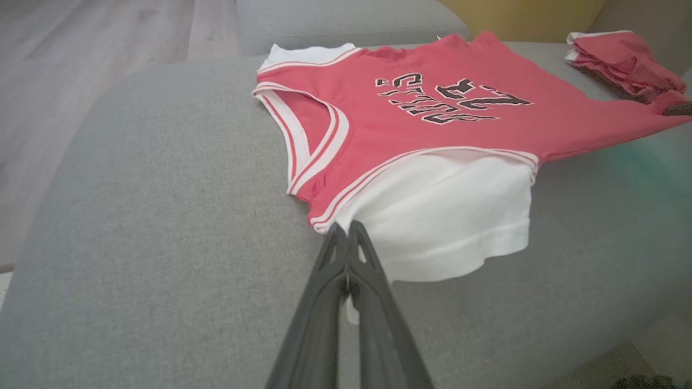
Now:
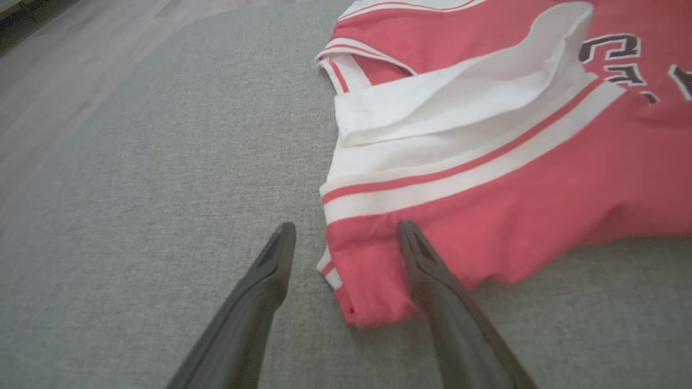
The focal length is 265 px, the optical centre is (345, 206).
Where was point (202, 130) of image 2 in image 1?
[193, 157]
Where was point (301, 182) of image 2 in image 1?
[273, 176]
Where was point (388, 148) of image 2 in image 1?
[317, 151]
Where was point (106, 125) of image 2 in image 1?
[100, 163]
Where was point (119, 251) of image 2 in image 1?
[167, 232]
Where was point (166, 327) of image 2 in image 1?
[220, 258]
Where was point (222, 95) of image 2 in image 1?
[197, 133]
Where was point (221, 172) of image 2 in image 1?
[220, 178]
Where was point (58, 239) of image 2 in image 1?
[106, 239]
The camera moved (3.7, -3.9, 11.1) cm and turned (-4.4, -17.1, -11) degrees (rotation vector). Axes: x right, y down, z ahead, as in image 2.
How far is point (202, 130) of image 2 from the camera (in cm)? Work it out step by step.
In image 1: (193, 157)
Lens distortion: small
Without the rotation = (193, 157) rotated by (4.4, 17.1, 11) degrees = (295, 123)
Shift in x = 295 - 202 = 93 px
Pixels from centre = 295 - 345 = -50 px
Depth = (focal length · move right - pixels from centre · move ahead) / shift = (265 · 3.7 - (-50) · 11.1) / 93 = (980.5 - (-555)) / 93 = 1535.5 / 93 = 16.5 cm
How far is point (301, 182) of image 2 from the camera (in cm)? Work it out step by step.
In image 1: (273, 176)
Lens distortion: small
Without the rotation = (273, 176) rotated by (4.4, 17.1, 11) degrees = (362, 151)
Shift in x = 362 - 301 = 61 px
Pixels from centre = 362 - 345 = 17 px
Depth = (focal length · move right - pixels from centre · move ahead) / shift = (265 · 3.7 - 17 · 11.1) / 61 = (980.5 - 188.7) / 61 = 791.8 / 61 = 13.0 cm
